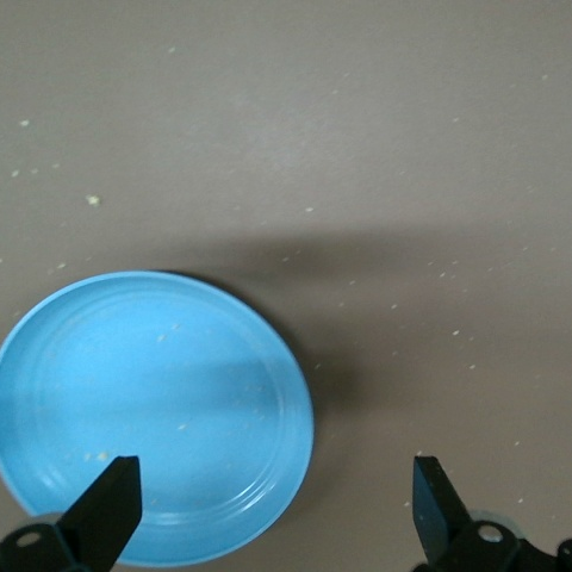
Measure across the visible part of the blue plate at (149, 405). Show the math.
Actual span ≈ 20.2 cm
Edge pixels: (4, 339), (297, 492)
Span in pixels = √((297 − 4)² + (492 − 339)²) = 331 px
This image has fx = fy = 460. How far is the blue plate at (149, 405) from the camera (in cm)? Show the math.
Depth = focal length × actual span ÷ span in pixels = 460 × 20.2 ÷ 331 = 28.1 cm
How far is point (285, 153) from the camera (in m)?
0.280
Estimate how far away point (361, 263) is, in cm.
29.6
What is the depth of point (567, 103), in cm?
28.1
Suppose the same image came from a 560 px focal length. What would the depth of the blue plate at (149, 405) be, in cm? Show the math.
Depth = focal length × actual span ÷ span in pixels = 560 × 20.2 ÷ 331 = 34.2 cm
